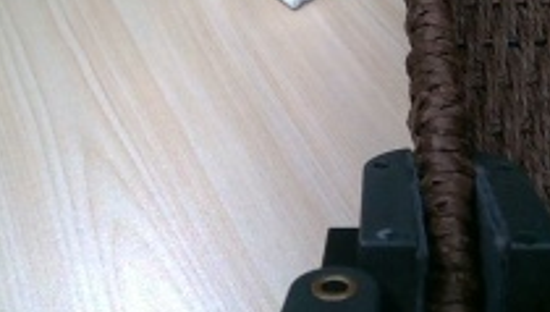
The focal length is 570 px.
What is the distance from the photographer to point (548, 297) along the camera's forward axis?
2.83 inches

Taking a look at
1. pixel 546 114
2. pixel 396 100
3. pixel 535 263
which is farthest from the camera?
pixel 396 100

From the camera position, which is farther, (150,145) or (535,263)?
(150,145)

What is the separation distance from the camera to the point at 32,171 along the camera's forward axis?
249mm

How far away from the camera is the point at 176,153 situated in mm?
241

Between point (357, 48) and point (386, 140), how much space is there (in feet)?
0.169

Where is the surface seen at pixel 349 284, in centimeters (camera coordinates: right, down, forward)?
(1.0, 1.7, 7.4)

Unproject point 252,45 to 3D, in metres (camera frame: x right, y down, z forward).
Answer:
(-0.009, -0.050, 0.266)

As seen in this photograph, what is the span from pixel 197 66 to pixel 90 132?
0.052 m

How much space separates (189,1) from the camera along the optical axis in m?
0.288

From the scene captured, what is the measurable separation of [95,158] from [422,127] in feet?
0.536

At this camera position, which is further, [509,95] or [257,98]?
[257,98]

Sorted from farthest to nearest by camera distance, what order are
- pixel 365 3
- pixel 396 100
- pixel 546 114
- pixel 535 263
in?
pixel 365 3, pixel 396 100, pixel 546 114, pixel 535 263

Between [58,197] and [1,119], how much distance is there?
52 millimetres

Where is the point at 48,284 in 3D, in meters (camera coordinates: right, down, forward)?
(-0.079, 0.046, 0.221)

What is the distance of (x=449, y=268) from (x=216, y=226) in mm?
139

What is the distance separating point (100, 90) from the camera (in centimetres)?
26.6

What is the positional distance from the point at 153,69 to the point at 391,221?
0.203 metres

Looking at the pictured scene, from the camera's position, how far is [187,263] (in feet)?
0.703

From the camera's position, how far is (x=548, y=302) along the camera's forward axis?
0.071 m

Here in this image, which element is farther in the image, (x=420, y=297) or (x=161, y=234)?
(x=161, y=234)

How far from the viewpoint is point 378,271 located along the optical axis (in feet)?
0.257

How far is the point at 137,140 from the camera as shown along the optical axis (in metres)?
0.248
